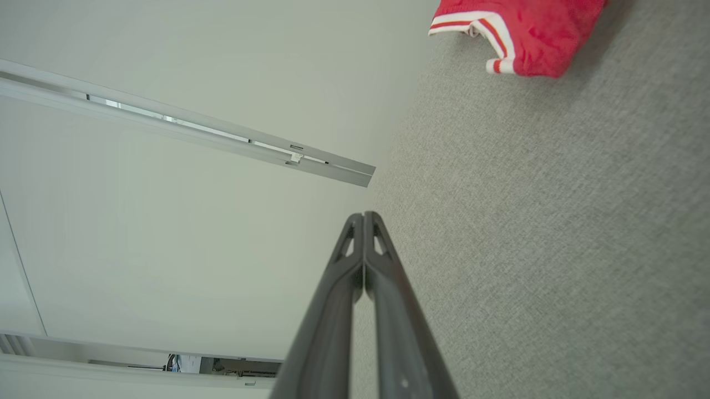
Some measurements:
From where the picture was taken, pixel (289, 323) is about 116 cm away.
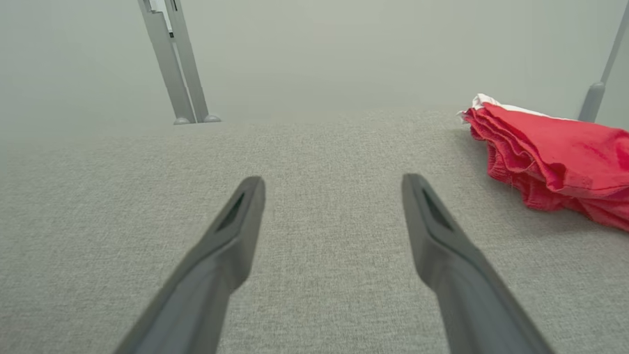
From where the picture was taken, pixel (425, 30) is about 72 cm away.
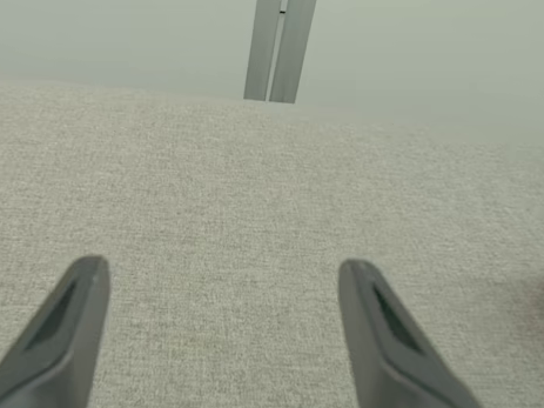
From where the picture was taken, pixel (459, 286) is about 29 cm away.
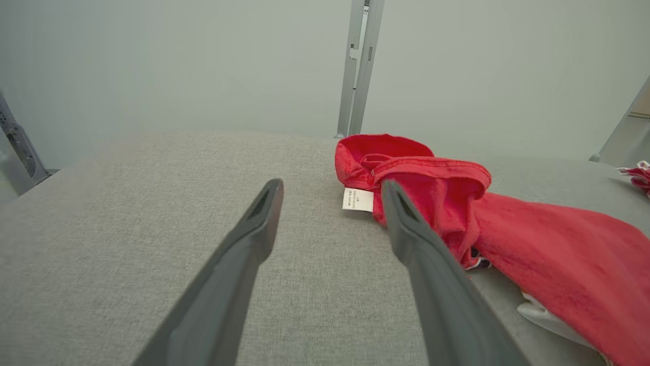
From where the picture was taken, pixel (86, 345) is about 15 cm away.
